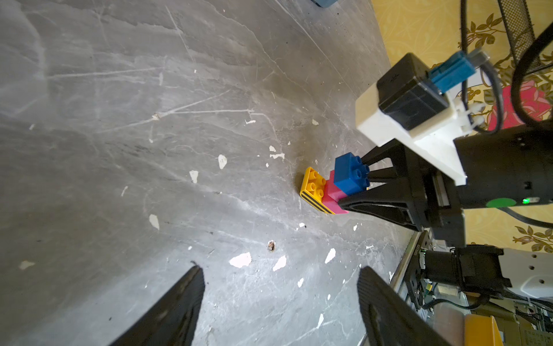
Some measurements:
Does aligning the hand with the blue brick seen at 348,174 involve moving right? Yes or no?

yes

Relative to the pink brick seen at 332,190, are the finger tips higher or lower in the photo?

lower

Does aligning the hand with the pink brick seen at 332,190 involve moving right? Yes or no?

yes

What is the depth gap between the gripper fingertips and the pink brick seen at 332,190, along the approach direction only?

124 millimetres

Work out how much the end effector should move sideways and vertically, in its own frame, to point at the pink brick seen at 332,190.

62 millimetres right; 34 millimetres down

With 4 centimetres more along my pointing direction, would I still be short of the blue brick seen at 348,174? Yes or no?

yes

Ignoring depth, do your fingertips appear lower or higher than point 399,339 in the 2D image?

higher

